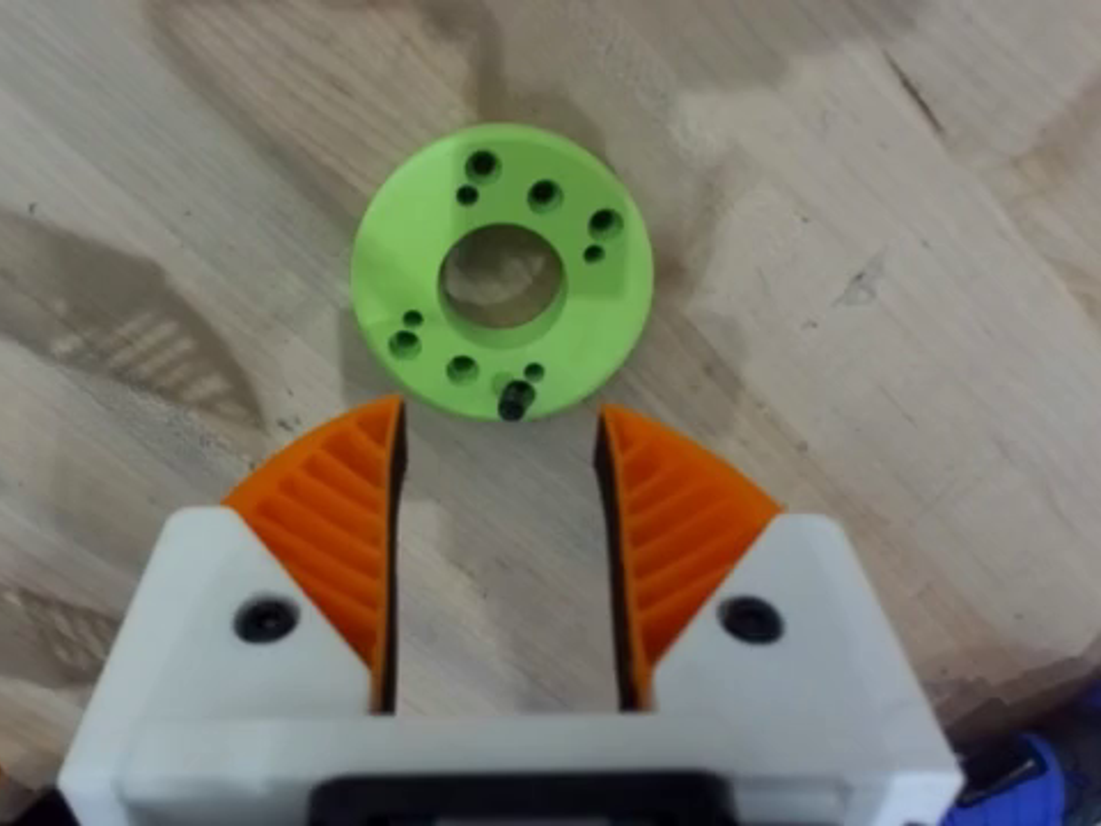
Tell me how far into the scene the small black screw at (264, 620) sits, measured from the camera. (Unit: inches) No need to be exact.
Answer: 6 inches
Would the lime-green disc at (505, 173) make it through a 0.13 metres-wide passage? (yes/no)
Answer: yes
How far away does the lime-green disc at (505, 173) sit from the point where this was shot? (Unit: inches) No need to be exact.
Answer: 9 inches
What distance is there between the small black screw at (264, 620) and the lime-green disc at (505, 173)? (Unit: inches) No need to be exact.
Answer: 5 inches
